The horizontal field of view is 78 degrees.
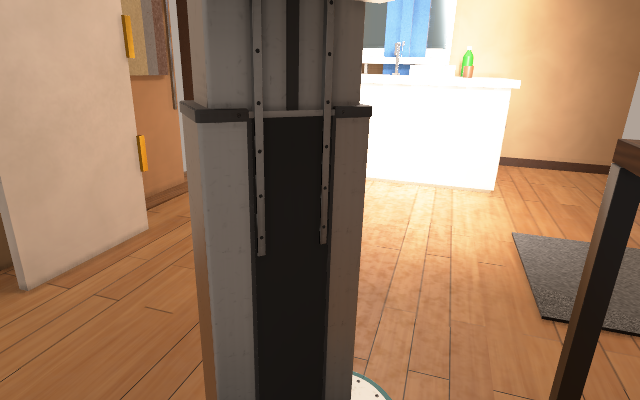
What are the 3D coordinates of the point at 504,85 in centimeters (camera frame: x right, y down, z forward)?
(134.4, -83.4, 286.7)

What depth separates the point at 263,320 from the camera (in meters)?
0.587

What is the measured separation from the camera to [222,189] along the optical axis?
49.8 centimetres

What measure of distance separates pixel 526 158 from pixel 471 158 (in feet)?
4.302

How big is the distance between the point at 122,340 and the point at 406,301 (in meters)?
1.098

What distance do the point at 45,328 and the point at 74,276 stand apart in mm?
389

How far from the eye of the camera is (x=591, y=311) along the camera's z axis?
2.947 feet

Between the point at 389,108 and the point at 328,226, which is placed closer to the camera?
the point at 328,226

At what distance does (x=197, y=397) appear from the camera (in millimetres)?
1157

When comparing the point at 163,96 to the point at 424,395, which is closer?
the point at 424,395

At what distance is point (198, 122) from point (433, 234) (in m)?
2.081

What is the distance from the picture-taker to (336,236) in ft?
1.978

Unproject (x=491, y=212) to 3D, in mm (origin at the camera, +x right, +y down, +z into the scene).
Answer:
(1195, 87, 2743)

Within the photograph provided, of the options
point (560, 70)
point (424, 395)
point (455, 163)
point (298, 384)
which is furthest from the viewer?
point (560, 70)

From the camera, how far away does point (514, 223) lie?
2554mm

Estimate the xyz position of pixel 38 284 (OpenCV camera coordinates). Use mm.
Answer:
(-1220, 366, 1706)

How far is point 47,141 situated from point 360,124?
1.645 meters

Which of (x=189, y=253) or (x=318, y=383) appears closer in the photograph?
(x=318, y=383)

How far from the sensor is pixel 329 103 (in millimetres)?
527

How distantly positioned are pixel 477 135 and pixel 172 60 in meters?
2.365

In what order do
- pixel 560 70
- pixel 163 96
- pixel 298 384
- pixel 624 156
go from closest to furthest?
pixel 298 384, pixel 624 156, pixel 163 96, pixel 560 70

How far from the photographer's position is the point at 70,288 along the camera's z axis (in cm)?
169.4

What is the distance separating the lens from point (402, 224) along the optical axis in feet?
8.167
